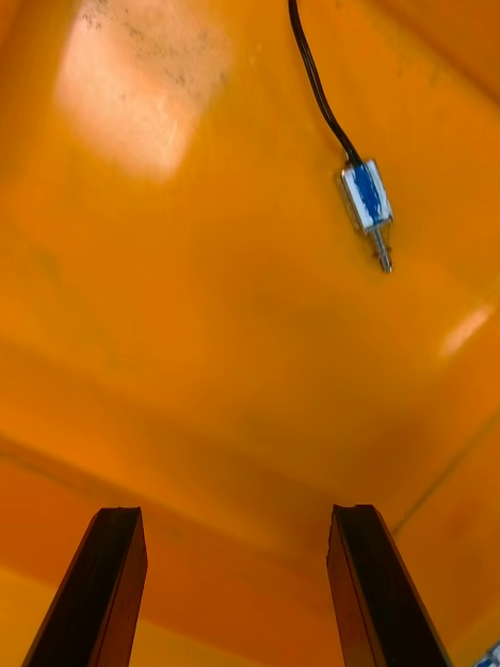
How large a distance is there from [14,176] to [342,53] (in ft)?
0.505

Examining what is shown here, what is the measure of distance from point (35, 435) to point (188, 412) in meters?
0.084

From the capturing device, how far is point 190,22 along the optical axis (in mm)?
168

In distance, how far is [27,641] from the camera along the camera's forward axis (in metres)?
0.184

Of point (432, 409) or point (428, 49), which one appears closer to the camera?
point (428, 49)

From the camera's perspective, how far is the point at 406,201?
0.655ft

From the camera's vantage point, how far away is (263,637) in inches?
8.48

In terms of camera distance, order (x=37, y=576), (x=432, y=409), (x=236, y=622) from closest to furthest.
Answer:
1. (x=37, y=576)
2. (x=236, y=622)
3. (x=432, y=409)

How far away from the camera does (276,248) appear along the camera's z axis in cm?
20.2

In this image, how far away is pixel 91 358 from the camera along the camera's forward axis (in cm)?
21.2

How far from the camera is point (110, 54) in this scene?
169 millimetres

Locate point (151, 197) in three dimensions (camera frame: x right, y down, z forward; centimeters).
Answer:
(-4.5, -6.2, 18.9)

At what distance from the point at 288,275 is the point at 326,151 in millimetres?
59

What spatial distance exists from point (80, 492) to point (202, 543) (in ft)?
0.249

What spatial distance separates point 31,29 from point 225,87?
0.081 m

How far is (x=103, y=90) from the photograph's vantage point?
0.568 ft

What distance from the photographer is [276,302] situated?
0.691 feet

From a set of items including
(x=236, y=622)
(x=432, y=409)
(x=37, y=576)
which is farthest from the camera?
(x=432, y=409)

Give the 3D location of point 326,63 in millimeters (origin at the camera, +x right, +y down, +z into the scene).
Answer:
(33, -117, 177)

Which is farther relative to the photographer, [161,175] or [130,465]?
[130,465]

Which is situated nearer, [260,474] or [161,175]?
[161,175]

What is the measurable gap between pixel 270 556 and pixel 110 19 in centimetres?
29.5

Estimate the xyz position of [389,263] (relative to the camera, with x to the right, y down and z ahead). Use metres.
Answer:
(0.067, -0.034, 0.201)
